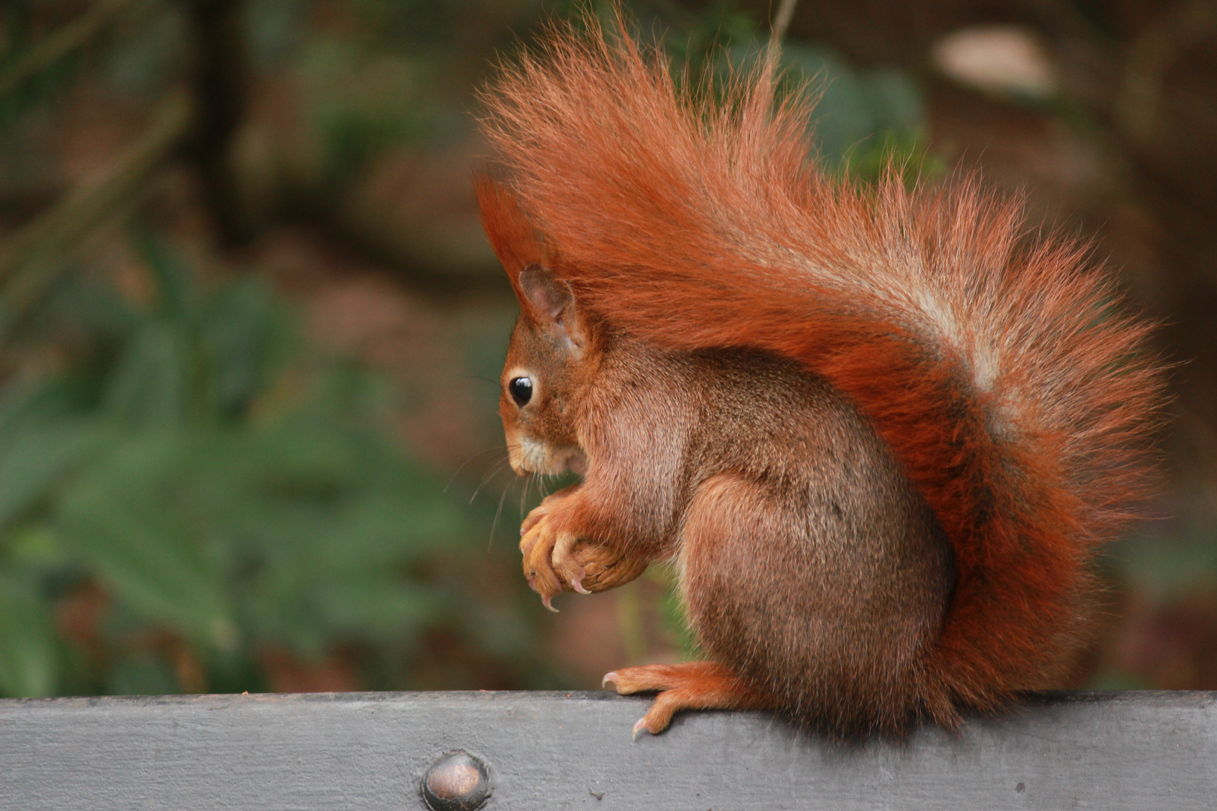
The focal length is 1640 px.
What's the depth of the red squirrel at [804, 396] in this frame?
Roughly 40.9 centimetres.
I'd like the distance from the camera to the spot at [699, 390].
Around 42.2 centimetres.
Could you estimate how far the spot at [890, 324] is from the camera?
I'd say 39.2 centimetres.
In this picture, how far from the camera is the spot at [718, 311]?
It's roughly 39.6 centimetres from the lens.
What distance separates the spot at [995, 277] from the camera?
It's about 40.8 centimetres away.
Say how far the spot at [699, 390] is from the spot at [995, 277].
Best guess: 7.9 centimetres.
